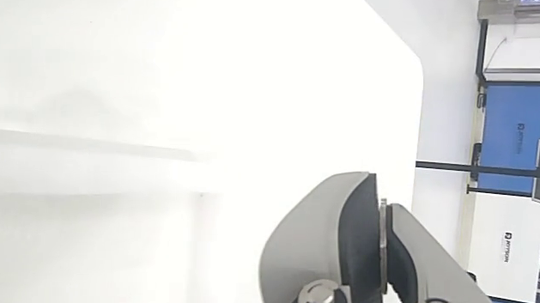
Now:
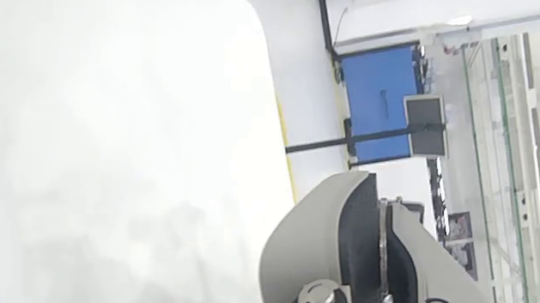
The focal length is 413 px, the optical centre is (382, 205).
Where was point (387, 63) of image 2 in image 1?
[534, 97]
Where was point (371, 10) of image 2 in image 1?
[530, 44]
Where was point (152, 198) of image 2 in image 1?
hidden
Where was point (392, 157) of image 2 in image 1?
[513, 193]
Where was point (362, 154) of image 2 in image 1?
[484, 183]
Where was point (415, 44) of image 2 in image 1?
out of view
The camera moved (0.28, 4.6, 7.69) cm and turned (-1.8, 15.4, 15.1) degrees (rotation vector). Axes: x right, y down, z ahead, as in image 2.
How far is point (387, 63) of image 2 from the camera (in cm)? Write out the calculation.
Same point in image 1: (534, 97)
Lens distortion: small
Without the rotation = (534, 97) rotated by (1.8, -15.4, -15.1) degrees = (386, 68)
Parallax in y = 68 - 63 = 5 px, too small to triangulate
Depth by eye ≈ 458.2 cm
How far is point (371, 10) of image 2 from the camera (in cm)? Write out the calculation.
Same point in image 1: (530, 44)
Lens distortion: small
Without the rotation = (530, 44) rotated by (1.8, -15.4, -15.1) degrees = (369, 18)
Parallax in y = 18 - 10 = 8 px, too small to triangulate
Depth by eye ≈ 441.9 cm
